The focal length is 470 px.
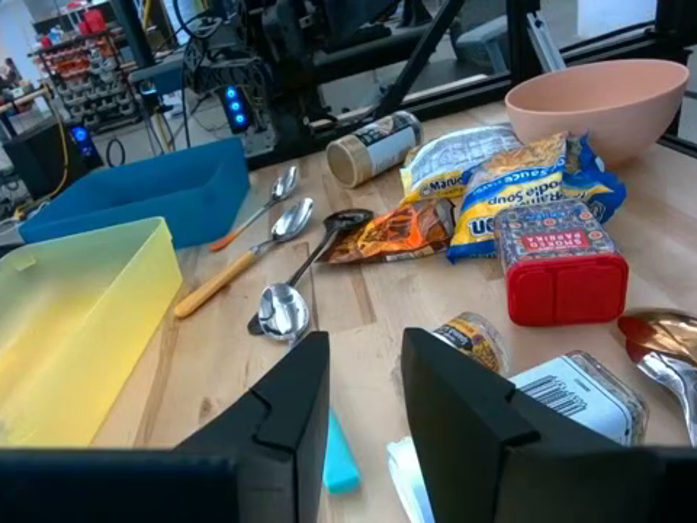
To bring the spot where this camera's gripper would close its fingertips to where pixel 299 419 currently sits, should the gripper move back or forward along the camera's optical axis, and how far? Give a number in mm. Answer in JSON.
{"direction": "back", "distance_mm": 44}

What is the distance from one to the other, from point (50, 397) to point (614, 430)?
0.983ft

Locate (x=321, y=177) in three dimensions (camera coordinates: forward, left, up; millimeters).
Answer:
(626, 37, 111)

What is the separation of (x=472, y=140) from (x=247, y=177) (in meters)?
0.311

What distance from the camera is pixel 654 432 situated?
0.755 ft

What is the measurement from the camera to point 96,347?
321 millimetres

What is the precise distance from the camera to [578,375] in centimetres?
21.6

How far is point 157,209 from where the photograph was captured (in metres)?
0.510

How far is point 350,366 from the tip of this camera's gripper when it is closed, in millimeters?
211

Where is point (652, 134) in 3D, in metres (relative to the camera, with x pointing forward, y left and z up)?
(0.423, -0.264, 0.111)

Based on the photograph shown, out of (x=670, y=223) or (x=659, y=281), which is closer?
(x=659, y=281)

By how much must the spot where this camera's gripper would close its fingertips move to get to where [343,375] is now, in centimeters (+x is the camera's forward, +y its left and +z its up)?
(20.0, 0.8, -5.5)

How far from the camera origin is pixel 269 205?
0.579 metres

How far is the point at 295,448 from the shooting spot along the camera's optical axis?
0.060m

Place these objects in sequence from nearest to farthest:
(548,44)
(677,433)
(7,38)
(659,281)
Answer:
(677,433), (659,281), (548,44), (7,38)

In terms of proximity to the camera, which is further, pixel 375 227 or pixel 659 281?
pixel 375 227

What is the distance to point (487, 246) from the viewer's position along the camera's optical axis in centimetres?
37.5

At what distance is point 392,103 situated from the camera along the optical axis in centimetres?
71.1

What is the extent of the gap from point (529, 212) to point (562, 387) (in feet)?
0.518

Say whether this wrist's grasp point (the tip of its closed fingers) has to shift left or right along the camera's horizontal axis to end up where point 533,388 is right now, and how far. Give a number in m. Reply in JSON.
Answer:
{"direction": "right", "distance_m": 0.080}

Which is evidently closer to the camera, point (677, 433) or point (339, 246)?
point (677, 433)

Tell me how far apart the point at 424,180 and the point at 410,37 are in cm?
77.9

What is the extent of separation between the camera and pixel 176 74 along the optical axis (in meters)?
1.129

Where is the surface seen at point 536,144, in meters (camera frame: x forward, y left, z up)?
(0.406, -0.158, 0.099)

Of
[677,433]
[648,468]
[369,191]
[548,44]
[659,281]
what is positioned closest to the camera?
[648,468]

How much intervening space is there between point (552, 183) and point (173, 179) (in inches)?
20.69

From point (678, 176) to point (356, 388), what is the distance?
1.116 ft
